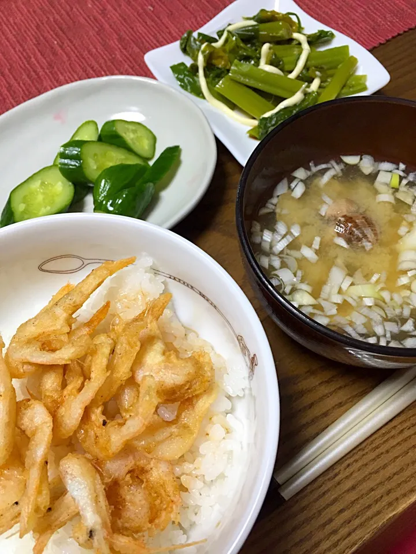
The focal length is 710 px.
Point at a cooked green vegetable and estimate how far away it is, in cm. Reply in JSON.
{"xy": [263, 64], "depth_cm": 40.1}
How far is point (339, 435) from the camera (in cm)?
29.2
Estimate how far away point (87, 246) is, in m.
0.29
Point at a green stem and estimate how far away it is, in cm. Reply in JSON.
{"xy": [264, 79], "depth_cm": 39.4}
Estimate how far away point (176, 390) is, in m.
0.27
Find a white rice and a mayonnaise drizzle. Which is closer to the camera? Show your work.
White rice: at (217, 430), depth ≈ 27.0 cm
Mayonnaise drizzle: at (261, 66), depth ≈ 40.1 cm
Comparison: 27.0 < 40.1
Answer: white rice
